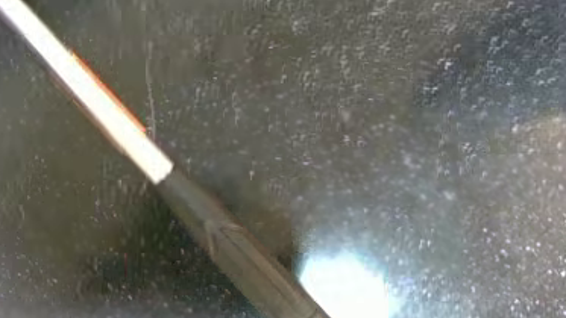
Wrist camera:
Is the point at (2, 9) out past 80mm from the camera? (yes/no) Yes
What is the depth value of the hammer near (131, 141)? The hammer near (131, 141) sits about 166mm away.
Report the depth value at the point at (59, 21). About 173mm.
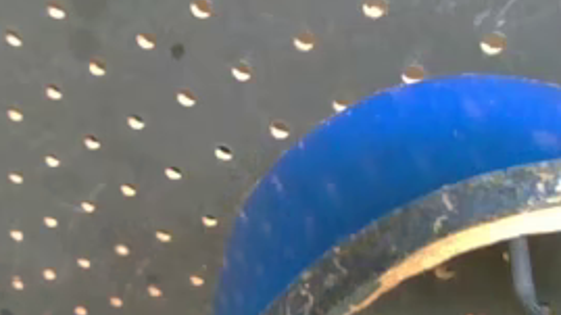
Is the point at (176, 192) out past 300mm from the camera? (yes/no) No
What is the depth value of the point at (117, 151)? The point at (117, 151) sits about 200mm away.
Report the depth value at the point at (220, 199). About 199mm.
